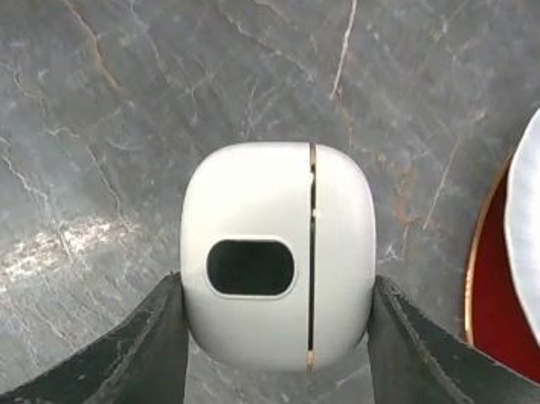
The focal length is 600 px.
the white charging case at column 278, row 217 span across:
4.3 cm
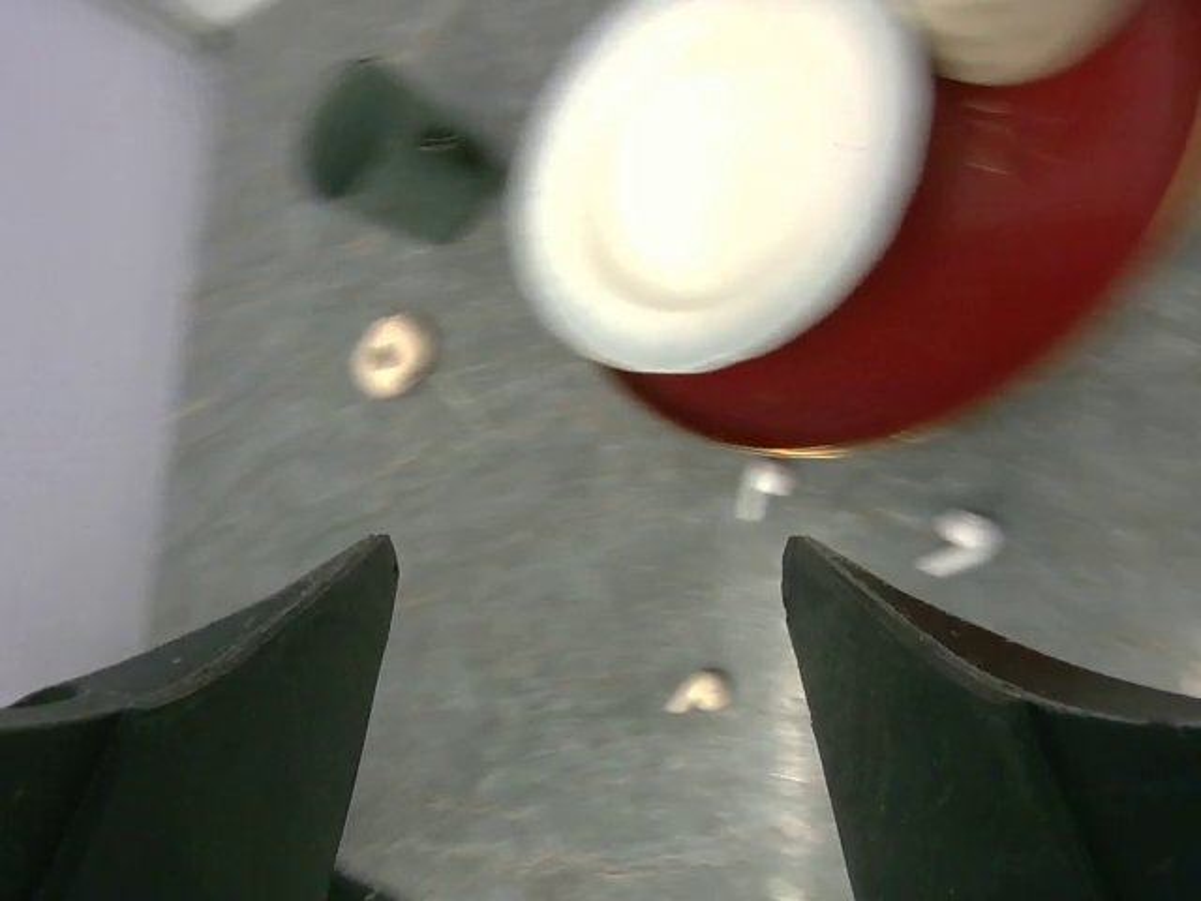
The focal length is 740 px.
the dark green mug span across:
7.6 cm
